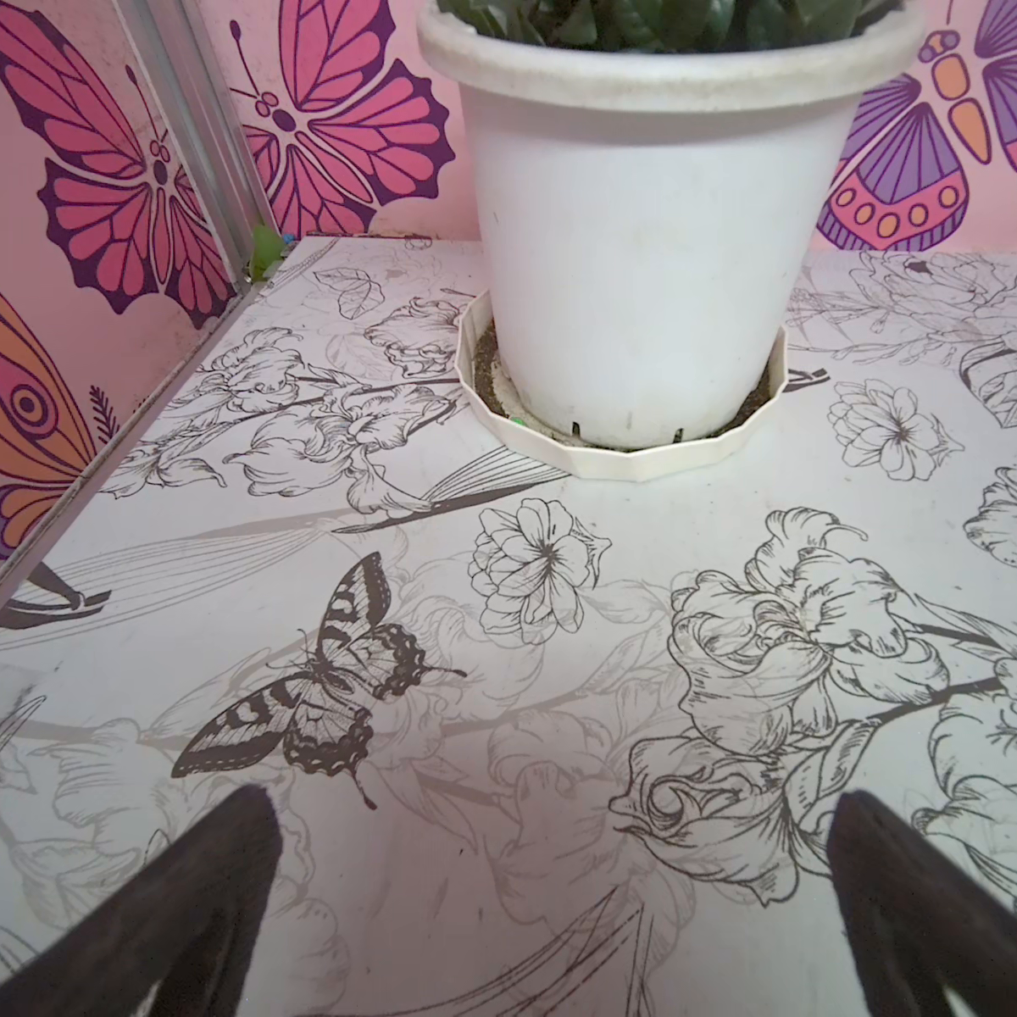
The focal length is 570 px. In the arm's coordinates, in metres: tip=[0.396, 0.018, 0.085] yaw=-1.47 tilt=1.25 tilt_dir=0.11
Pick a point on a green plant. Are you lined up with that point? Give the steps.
Green plant: pixel (585, 33)
Spot straight below the gripper: (563, 921)
Error right in the image: about 0.010 m
Error up in the image: about 0.180 m
Image right, in the arm's axes = (cos(yaw), sin(yaw)) = (cos(-1.47), sin(-1.47)) = (0.101, -0.995)
Image up, in the arm's axes = (-sin(yaw), cos(yaw)) = (0.995, 0.101)
Move = error right * image right + error up * image up = 0.010 * (0.101, -0.995) + 0.180 * (0.995, 0.101) = (0.180, 0.008) m
Target = tip + move = (0.396, 0.018) + (0.180, 0.008) = (0.576, 0.026) m
Length of the move = sqrt(0.180^2 + 0.008^2) = 0.180 m
Lined up (within 0.02 m)? 0.180 >= 0.02, so no
